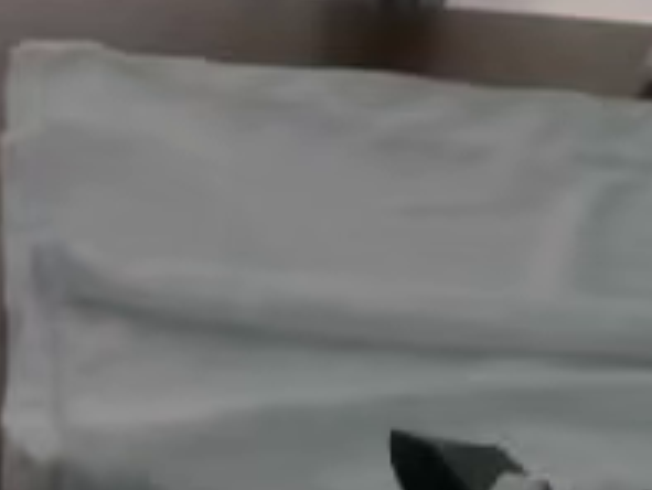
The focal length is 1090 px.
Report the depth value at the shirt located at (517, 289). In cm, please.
37 centimeters
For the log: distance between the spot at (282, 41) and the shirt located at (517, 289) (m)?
0.25 meters
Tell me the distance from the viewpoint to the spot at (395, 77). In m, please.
0.53 meters
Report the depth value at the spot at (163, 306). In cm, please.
32 centimeters
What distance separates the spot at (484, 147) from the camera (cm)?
48 centimeters
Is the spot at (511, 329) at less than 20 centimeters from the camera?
no
